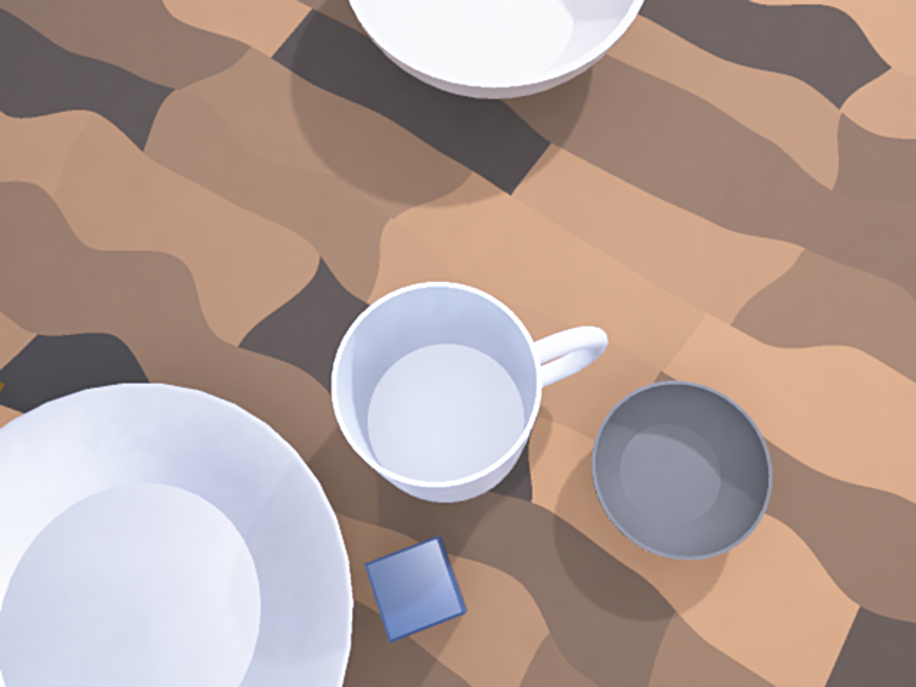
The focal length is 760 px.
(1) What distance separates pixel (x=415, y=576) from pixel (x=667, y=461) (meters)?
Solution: 0.140
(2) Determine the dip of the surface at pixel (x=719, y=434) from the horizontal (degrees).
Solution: 41
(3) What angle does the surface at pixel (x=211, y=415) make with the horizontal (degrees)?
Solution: 25
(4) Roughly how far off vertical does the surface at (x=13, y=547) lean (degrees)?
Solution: 71
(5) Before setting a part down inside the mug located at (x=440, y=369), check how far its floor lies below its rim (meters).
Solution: 0.086
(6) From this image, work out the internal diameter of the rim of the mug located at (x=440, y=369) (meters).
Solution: 0.084
